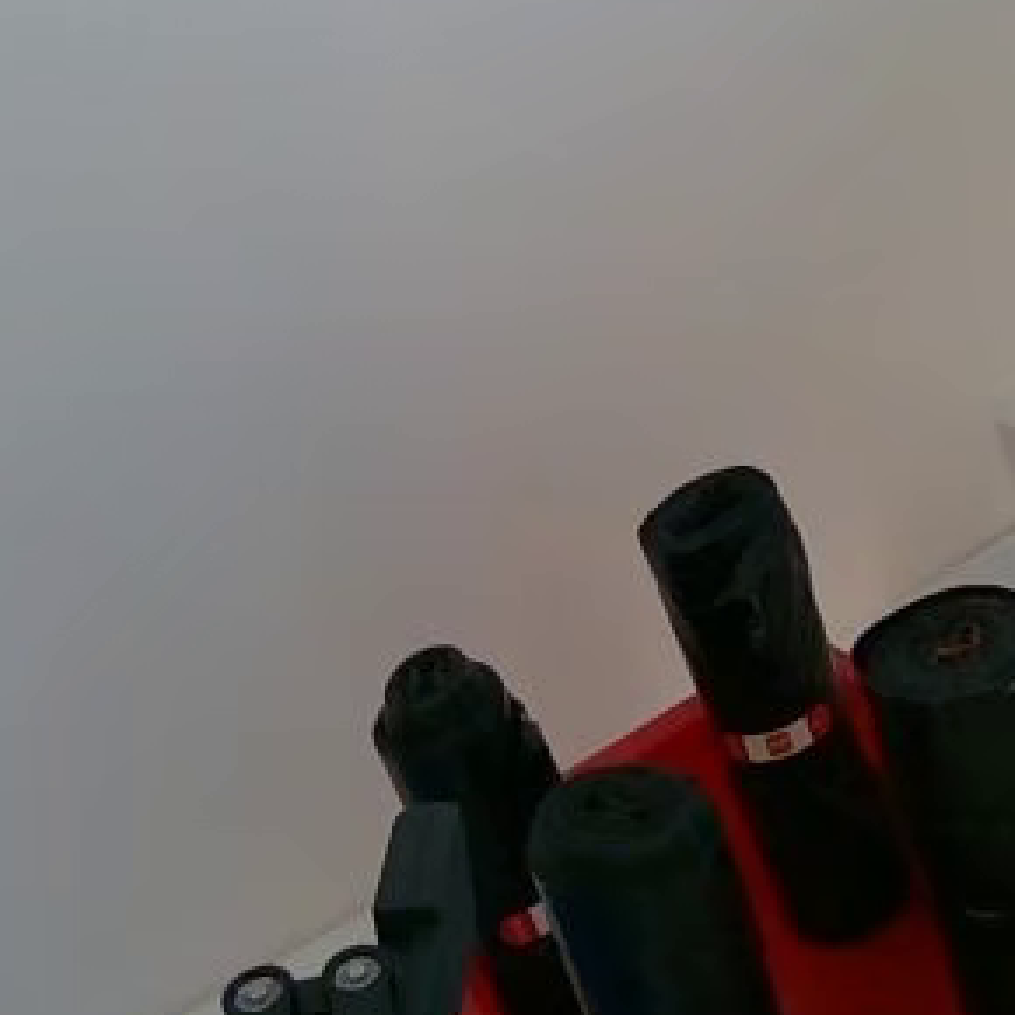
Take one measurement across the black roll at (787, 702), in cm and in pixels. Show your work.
Physical size ≈ 3.7 cm
Endpoints: (719, 729), (833, 685)
Size in pixels = sqrt((833 - 719)^2 + (729 - 685)^2) = 122 px
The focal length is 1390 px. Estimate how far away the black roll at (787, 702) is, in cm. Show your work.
Distance from the camera = focal length * physical size / size in pixels = 1390 * 3.7 / 122 = 42.2 cm
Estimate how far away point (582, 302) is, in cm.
54.3
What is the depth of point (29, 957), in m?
0.48
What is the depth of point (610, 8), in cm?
52.7
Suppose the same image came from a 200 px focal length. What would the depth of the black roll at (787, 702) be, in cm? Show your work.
Distance from the camera = focal length * physical size / size in pixels = 200 * 3.7 / 122 = 6.1 cm
